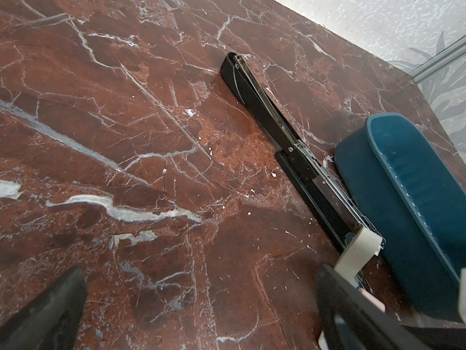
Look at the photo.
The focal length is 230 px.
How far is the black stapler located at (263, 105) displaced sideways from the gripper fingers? 85mm to the right
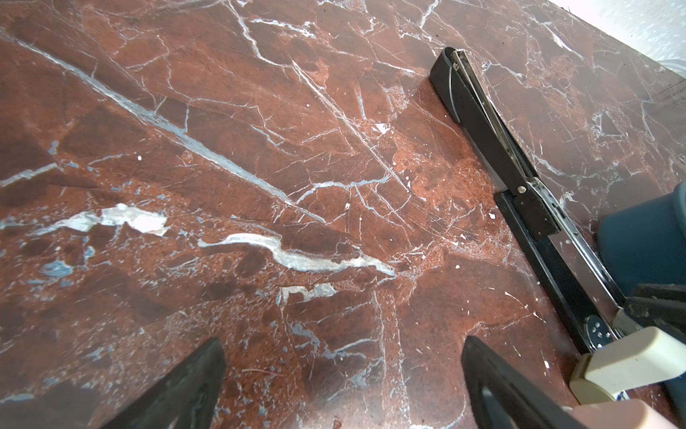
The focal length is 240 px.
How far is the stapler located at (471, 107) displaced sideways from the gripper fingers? 123mm to the right
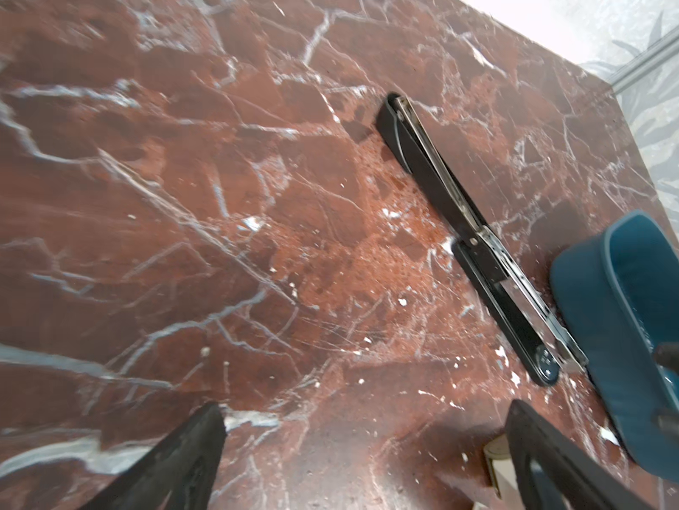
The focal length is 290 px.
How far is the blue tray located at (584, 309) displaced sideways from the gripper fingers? 219mm to the right
